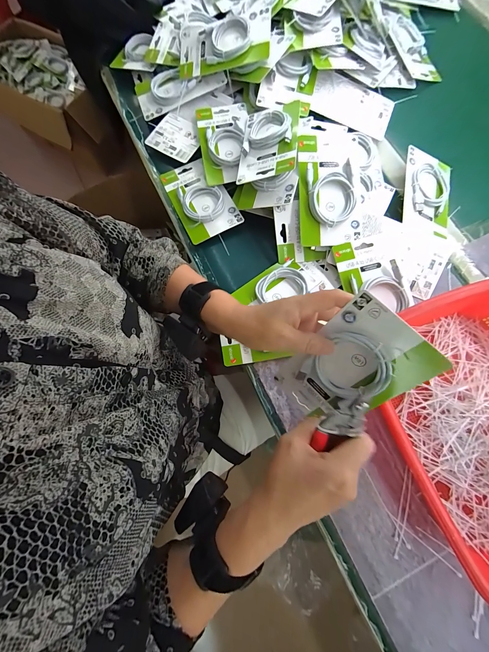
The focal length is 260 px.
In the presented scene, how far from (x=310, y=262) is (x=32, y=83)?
5.335ft

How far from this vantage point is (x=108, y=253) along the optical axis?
0.32 metres

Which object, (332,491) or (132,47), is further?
(132,47)

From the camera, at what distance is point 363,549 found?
0.35 meters

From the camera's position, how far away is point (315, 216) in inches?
16.63

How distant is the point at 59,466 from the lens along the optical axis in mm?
171

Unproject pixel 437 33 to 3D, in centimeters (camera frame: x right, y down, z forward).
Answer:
(45.7, -69.4, 62.1)

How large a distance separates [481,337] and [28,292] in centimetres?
54.2

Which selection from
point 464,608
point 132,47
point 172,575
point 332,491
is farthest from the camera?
point 132,47

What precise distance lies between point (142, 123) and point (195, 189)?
21.0cm

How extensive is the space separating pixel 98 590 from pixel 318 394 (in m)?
0.26

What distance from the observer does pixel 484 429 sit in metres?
0.35

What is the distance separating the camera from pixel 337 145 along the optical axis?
47.3cm

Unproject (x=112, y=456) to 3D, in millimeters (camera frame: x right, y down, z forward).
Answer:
(-101, 100, 201)

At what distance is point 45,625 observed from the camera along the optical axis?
0.479 ft

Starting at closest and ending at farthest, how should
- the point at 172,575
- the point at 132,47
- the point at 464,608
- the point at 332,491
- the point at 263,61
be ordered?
the point at 332,491 → the point at 172,575 → the point at 464,608 → the point at 263,61 → the point at 132,47

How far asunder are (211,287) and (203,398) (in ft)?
0.70

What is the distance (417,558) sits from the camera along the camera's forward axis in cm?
34.2

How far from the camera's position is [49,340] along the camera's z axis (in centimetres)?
18.1

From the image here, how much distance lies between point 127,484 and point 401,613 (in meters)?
0.40

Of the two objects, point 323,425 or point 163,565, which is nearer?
point 323,425

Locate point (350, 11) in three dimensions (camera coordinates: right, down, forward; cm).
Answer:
(20.6, -60.9, 50.7)

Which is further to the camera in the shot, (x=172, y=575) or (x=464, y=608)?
(x=464, y=608)
